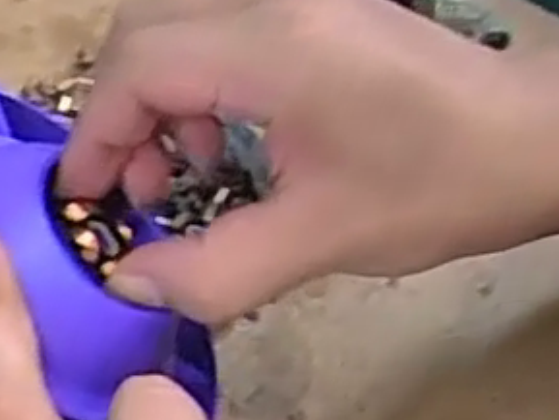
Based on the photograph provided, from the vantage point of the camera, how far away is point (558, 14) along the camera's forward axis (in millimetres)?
558

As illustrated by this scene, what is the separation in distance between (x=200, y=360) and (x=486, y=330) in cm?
14.1

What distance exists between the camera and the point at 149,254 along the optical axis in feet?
0.985

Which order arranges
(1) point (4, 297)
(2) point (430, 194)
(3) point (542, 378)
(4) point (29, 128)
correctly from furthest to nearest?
(3) point (542, 378)
(4) point (29, 128)
(2) point (430, 194)
(1) point (4, 297)

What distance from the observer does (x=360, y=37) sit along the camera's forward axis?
287 millimetres

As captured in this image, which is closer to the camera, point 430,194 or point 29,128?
point 430,194

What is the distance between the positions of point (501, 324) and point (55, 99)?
0.210 m

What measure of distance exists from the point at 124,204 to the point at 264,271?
0.053 m

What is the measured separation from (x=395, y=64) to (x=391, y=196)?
33 mm

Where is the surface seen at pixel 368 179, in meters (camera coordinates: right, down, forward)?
(0.022, -0.008, 0.295)

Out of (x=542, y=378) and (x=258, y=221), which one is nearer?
(x=258, y=221)

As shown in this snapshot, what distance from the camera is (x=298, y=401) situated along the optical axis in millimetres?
429

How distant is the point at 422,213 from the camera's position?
0.302m

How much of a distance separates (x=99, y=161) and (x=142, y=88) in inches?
1.18

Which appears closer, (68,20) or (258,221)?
(258,221)

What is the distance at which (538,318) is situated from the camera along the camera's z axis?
0.452 metres

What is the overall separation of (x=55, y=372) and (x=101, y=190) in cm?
5.3

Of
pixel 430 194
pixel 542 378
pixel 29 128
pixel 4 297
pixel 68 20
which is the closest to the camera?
pixel 4 297

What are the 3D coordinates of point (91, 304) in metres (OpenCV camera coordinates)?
(-0.048, 0.024, 0.297)

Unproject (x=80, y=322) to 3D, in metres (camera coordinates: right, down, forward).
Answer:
(-0.051, 0.029, 0.296)

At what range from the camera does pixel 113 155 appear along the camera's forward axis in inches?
12.13

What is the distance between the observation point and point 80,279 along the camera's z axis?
296mm

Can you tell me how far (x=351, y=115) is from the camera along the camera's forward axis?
28.7cm
